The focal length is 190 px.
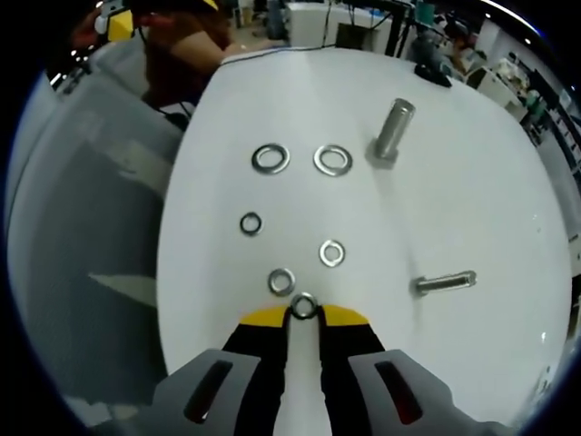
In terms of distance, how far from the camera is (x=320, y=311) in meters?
0.103

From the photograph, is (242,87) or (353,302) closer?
(353,302)

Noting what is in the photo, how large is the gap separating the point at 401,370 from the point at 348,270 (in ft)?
0.290

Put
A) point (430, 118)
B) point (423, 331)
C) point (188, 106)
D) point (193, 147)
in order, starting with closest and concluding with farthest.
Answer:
point (423, 331) → point (193, 147) → point (430, 118) → point (188, 106)

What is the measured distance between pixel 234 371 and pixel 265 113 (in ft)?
0.758

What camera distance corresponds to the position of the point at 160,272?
0.433ft

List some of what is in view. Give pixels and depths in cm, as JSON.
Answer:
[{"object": "large upright bolt", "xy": [392, 130], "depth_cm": 12.9}, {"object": "small upright bolt", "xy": [445, 284], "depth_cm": 8.9}]

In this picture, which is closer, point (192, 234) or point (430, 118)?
point (192, 234)

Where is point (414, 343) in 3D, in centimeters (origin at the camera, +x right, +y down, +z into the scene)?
(9.1, 9.5, 10.7)

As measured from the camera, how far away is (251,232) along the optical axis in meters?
0.143

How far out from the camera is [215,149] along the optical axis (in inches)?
7.02

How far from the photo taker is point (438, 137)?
187mm

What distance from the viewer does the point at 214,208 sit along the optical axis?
15.3 centimetres

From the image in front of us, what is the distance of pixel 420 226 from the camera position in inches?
5.62

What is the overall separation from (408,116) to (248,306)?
183 mm

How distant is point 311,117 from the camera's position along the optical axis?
19.2 cm

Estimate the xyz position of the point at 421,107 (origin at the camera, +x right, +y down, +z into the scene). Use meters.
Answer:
(0.192, -0.177, 0.213)

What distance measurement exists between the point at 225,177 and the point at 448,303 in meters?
0.230
